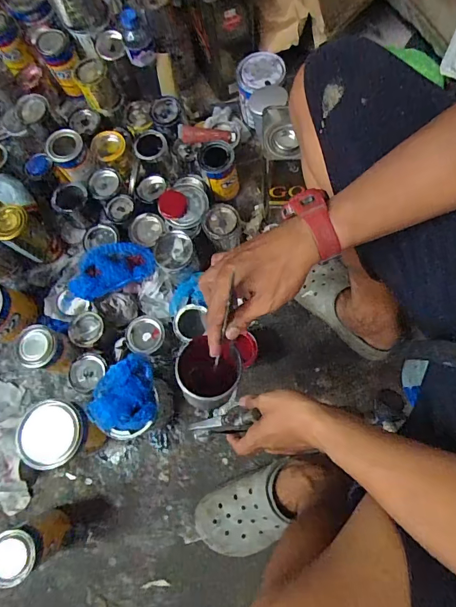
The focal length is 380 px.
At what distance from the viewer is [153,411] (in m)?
0.634

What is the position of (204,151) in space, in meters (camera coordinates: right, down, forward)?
(-0.045, -0.296, 0.739)

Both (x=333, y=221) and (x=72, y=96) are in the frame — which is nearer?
(x=333, y=221)

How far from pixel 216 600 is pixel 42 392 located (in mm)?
500

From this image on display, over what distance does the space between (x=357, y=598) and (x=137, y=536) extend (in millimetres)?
547

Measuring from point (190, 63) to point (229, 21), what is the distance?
5.82 inches

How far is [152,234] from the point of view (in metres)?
0.793

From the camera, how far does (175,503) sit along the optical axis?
73.8 cm

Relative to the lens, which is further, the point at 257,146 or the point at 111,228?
the point at 257,146

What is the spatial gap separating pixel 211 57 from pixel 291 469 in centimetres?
86.2

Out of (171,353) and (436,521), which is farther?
(171,353)

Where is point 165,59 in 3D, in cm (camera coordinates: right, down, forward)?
(-13.1, -52.3, 80.7)

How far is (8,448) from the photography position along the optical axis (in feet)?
2.228

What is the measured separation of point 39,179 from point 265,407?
2.372 ft

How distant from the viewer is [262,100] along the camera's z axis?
733mm

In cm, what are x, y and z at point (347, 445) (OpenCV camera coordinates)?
(11.9, 14.0, 38.1)

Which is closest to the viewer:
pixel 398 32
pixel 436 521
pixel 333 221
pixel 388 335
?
pixel 436 521

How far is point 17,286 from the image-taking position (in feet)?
2.722

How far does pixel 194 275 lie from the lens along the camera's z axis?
2.514ft

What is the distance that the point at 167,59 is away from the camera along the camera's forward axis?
0.809m

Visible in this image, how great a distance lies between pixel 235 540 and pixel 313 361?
0.336 meters

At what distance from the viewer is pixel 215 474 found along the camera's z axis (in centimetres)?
74.4

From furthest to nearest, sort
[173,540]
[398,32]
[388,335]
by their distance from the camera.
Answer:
1. [398,32]
2. [173,540]
3. [388,335]
